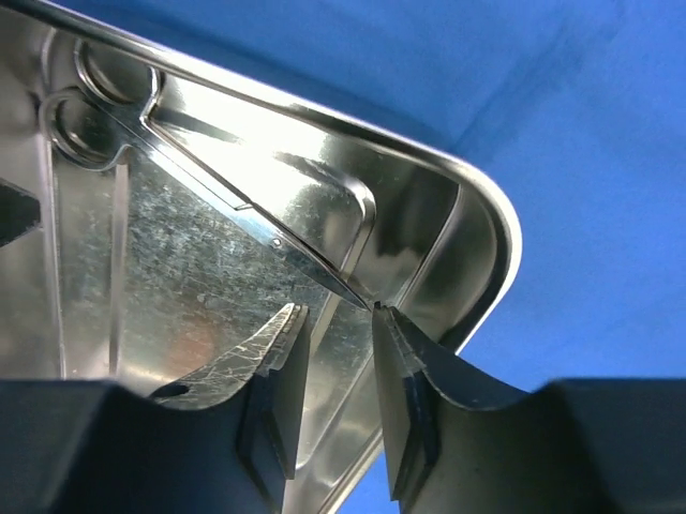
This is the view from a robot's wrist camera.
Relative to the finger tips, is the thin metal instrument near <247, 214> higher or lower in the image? Higher
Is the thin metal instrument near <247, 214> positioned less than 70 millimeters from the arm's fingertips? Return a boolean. True
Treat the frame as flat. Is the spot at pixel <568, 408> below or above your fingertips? Below
